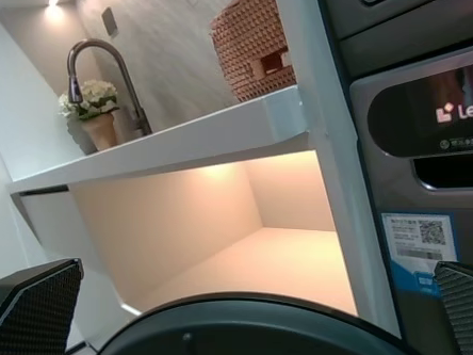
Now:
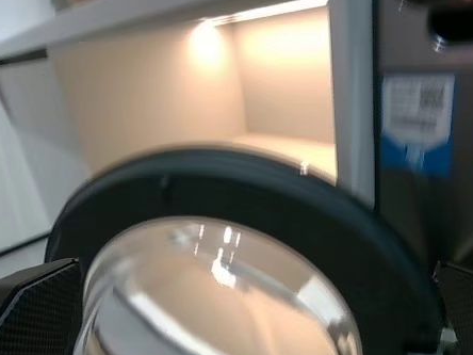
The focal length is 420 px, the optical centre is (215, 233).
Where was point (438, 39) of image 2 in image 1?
[426, 186]
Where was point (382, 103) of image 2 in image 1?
[387, 237]
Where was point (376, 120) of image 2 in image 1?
[384, 252]
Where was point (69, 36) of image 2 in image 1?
[87, 178]
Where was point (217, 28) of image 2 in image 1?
hidden
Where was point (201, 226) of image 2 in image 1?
out of view
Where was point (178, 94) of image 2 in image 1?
[192, 204]
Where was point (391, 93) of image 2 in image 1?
[392, 228]
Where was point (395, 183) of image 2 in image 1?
[415, 310]
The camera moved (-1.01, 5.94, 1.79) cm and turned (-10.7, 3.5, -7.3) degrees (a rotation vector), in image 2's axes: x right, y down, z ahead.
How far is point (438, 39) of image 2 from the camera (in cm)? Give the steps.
In image 1: (426, 186)
Lens distortion: small
Corrected for the turn = (426, 186) rotated by (10.7, -3.5, 7.3) degrees = (410, 133)
Disparity in y = 133 − 39 = 94 px
Pixels from centre = 133 − 233 = -100 px
Depth = (focal length × move down − pixels from centre × move ahead) ÷ disparity = (420 × 5.94 − (-100) × 1.79) ÷ 94 = (2494.8 − (-179)) ÷ 94 = 2673.8 ÷ 94 = 28.4 cm
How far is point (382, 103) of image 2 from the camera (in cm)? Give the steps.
In image 1: (387, 237)
Lens distortion: small
Corrected for the turn = (387, 237) rotated by (10.7, -3.5, 7.3) degrees = (363, 179)
Disparity in y = 179 − 103 = 76 px
Pixels from centre = 179 − 233 = -54 px
Depth = (focal length × move down − pixels from centre × move ahead) ÷ disparity = (420 × 5.94 − (-54) × 1.79) ÷ 76 = (2494.8 − (-96.66)) ÷ 76 = 2591.46 ÷ 76 = 34.1 cm
